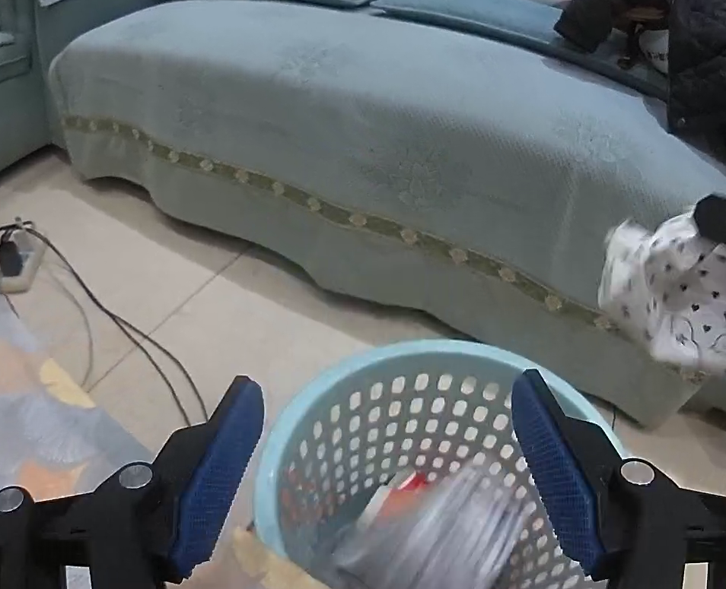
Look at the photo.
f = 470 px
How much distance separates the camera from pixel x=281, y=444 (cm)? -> About 29.7cm.
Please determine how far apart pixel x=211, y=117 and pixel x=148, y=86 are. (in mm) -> About 182mm.
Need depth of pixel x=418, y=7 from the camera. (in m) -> About 0.829m.
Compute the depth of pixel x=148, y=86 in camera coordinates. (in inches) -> About 30.8in.
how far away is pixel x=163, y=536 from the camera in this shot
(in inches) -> About 2.6in.
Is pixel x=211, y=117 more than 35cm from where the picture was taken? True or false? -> True.
